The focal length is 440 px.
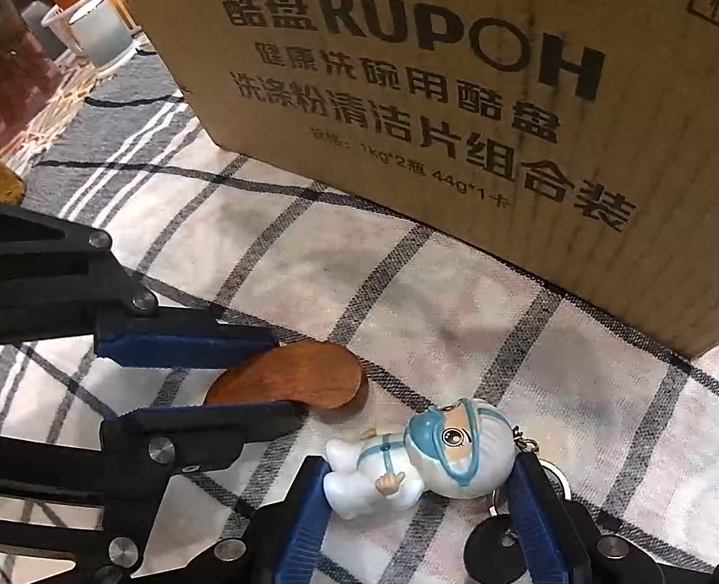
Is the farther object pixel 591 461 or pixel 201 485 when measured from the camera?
pixel 201 485

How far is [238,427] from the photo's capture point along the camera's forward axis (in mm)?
114

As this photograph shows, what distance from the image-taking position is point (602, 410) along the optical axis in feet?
0.380

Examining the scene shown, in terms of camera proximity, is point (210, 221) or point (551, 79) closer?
point (551, 79)

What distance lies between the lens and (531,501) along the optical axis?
3.27 inches

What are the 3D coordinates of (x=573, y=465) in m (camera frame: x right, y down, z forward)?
(0.063, 0.051, 0.111)

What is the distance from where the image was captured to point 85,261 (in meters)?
0.115

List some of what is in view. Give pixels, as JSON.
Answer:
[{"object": "white cup", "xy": [96, 32]}]

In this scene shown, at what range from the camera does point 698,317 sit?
3.70 inches

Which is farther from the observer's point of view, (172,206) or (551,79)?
(172,206)

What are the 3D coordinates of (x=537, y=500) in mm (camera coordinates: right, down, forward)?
(39, 45, 82)

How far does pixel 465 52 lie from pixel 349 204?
0.324 feet

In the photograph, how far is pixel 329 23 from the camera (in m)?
0.091

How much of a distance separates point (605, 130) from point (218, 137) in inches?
6.84

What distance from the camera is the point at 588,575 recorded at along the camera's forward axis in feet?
0.186

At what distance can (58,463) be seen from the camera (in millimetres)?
76

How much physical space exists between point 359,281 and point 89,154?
0.234m

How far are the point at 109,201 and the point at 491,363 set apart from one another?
0.715 ft
